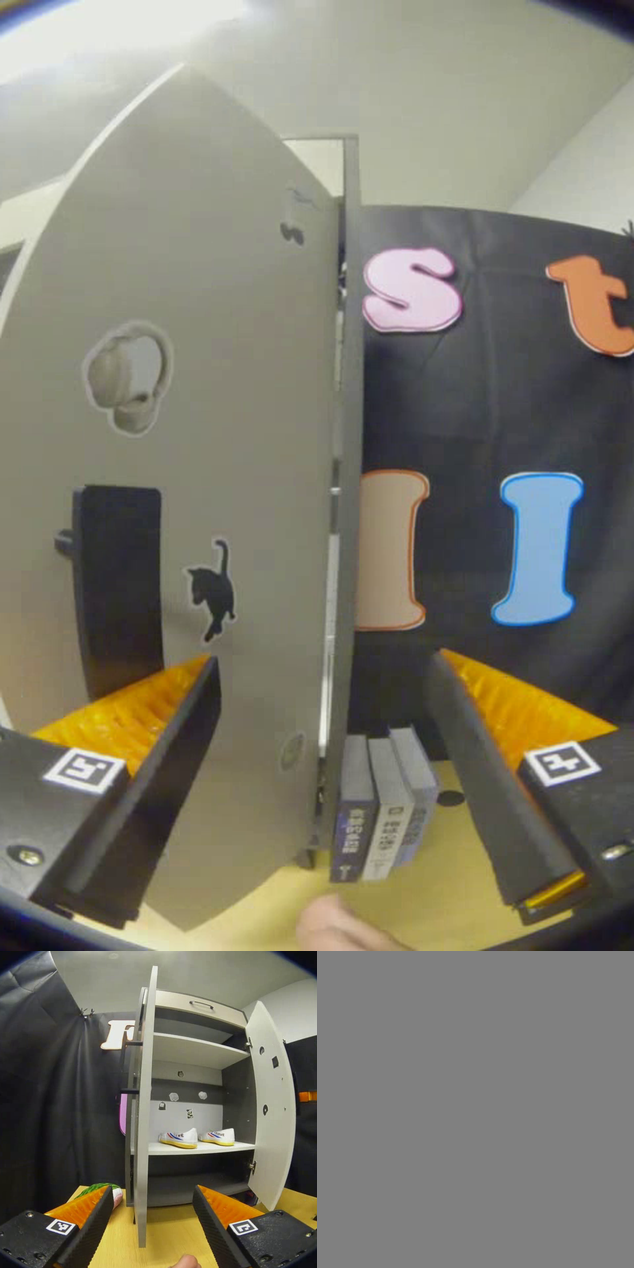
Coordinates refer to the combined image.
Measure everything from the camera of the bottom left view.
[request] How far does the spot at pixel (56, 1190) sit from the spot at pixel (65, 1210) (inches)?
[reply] 32.6
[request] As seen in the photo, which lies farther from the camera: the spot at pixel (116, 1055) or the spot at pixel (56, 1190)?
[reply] spot at pixel (116, 1055)
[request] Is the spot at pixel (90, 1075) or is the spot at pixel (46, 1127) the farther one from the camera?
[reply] spot at pixel (90, 1075)
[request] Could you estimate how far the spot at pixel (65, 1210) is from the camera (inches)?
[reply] 3.0
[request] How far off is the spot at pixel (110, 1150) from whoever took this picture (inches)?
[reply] 35.1
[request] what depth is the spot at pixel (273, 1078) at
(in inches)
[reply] 18.1
